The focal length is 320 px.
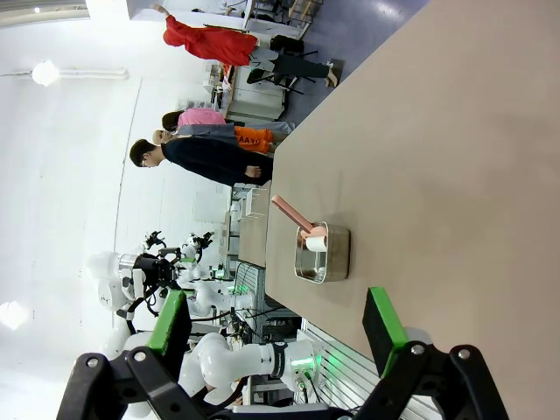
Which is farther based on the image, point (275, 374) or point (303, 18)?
point (303, 18)

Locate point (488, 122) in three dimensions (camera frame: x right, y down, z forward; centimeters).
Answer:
(25.2, -11.3, 31.7)

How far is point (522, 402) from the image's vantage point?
0.22m

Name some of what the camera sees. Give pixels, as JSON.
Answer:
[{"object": "pan", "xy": [323, 254]}]

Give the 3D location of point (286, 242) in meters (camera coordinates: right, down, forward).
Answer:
(0.018, 0.087, 1.033)

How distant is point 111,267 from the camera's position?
817mm

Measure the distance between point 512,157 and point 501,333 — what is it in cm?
19.5

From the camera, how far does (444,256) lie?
0.38 metres

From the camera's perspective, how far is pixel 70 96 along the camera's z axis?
4439 mm

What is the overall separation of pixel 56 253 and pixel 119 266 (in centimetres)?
461.9

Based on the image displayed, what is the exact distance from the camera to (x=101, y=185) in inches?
177.93

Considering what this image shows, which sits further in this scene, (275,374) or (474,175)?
(275,374)

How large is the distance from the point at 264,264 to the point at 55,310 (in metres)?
4.22

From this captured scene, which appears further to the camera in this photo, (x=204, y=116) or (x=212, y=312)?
(x=204, y=116)

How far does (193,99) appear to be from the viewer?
5.16 meters

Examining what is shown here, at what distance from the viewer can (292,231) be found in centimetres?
99.1

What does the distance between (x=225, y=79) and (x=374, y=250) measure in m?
4.69

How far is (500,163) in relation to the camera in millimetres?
299
